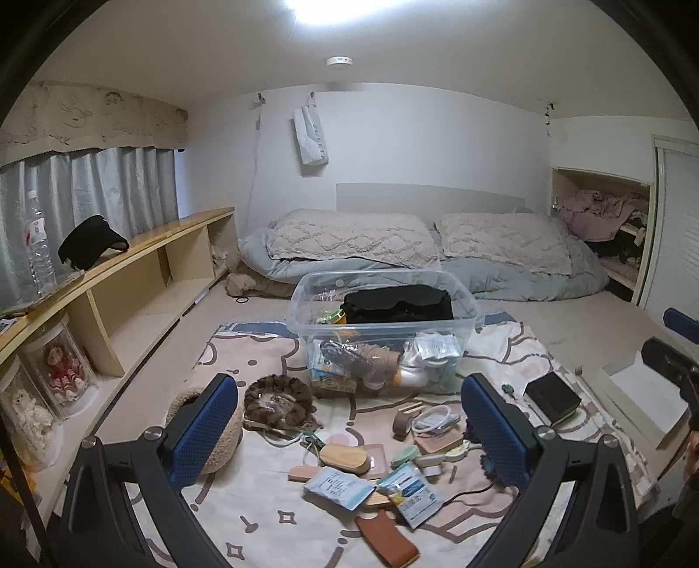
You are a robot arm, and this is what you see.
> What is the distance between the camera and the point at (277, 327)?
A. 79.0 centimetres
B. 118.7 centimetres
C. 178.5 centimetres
A.
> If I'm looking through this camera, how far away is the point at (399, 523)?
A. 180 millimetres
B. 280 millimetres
B.
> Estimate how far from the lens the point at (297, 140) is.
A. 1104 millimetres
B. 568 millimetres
A.
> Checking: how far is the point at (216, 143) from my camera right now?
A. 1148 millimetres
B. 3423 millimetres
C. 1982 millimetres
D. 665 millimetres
A.
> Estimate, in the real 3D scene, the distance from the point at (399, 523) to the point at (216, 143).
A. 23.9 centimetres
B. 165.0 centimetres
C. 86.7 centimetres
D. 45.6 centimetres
B.
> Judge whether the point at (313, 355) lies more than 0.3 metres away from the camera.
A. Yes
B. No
A.
